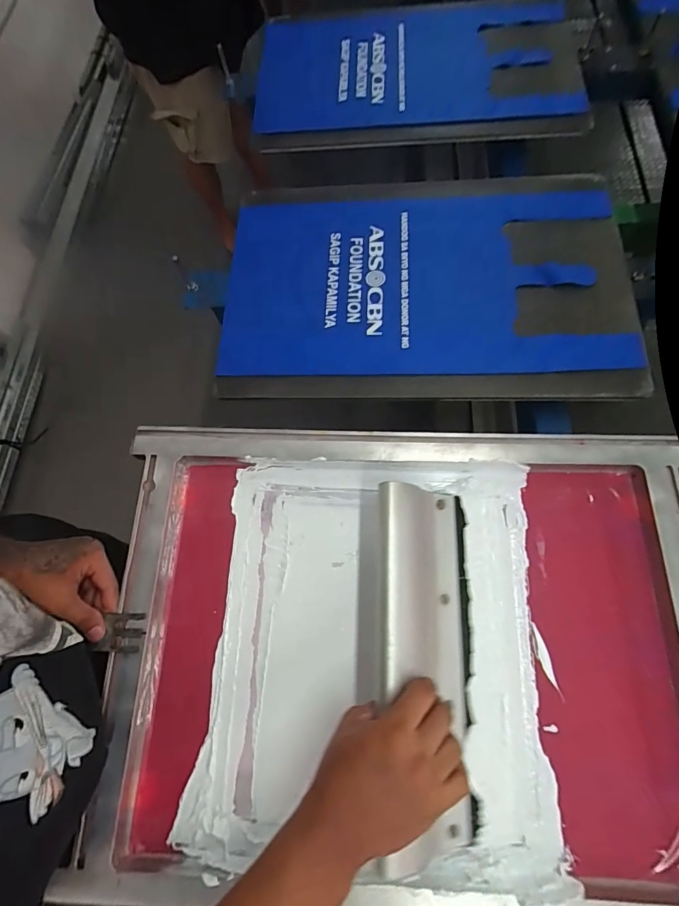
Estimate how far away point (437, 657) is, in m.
0.41
